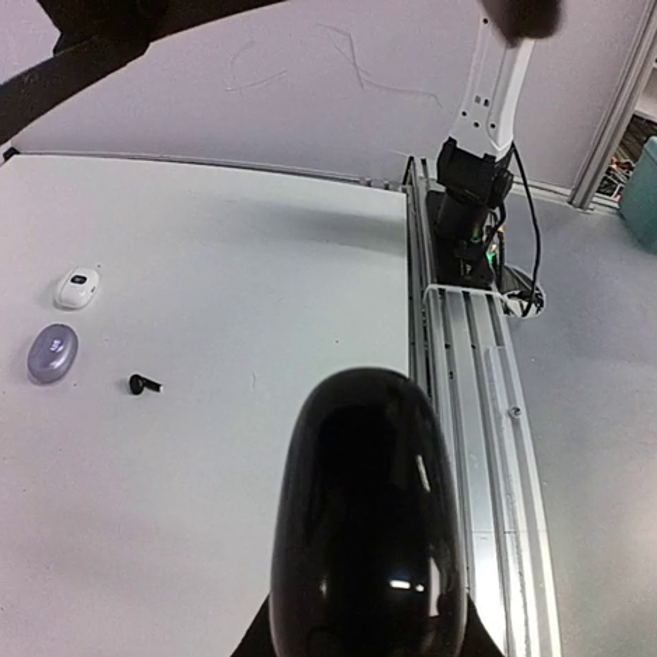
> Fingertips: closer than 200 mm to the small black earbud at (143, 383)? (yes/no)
No.
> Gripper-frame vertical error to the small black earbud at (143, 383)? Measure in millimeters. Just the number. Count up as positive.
-134
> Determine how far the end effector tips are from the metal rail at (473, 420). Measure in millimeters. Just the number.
363
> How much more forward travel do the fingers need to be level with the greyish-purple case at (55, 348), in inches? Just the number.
11.1
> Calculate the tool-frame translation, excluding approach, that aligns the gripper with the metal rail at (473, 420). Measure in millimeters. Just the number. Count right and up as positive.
[98, -181]
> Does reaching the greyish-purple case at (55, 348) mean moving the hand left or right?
left
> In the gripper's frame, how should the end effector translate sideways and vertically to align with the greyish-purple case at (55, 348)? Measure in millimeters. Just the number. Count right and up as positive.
[-304, -97]
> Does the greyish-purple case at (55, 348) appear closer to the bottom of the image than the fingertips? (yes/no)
No.
